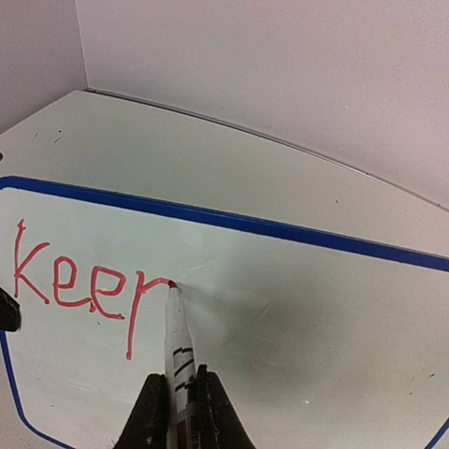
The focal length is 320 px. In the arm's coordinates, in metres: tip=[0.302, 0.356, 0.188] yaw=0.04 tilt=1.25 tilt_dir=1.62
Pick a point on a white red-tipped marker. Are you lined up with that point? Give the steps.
White red-tipped marker: pixel (180, 346)
Spot straight below the gripper: (187, 387)
Gap right in the image: about -0.002 m
Gap up in the image: about 0.015 m
Image right, in the arm's axes = (cos(yaw), sin(yaw)) = (cos(0.04), sin(0.04)) = (0.999, 0.040)
Image up, in the arm's axes = (-sin(yaw), cos(yaw)) = (-0.040, 0.999)
Move = gap right * image right + gap up * image up = -0.002 * (0.999, 0.040) + 0.015 * (-0.040, 0.999) = (-0.003, 0.015) m
New position = tip + move = (0.302, 0.356) + (-0.003, 0.015) = (0.299, 0.371) m
Distance to move = sqrt((-0.003)^2 + 0.015^2) = 0.015 m
Lined up (within 0.02 m)? 0.015 < 0.02, so yes
